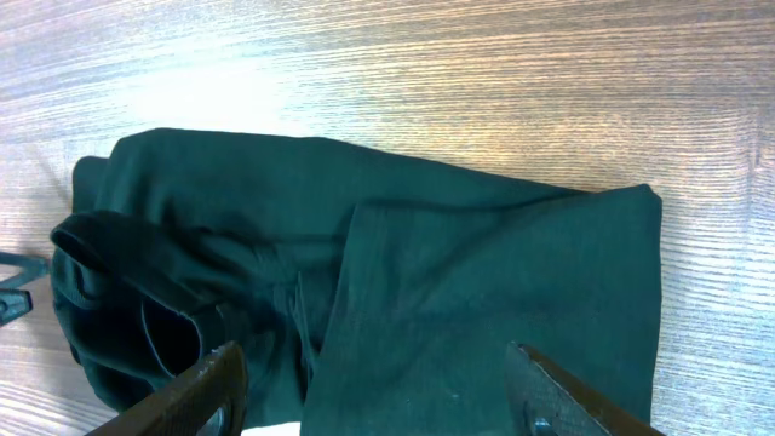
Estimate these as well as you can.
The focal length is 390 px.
Seen from the wrist camera, the dark cloth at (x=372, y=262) is offset from the fingertips by 0.007 m to the left.
The fingertips would draw even with the dark cloth after a forward move of 0.122 m.
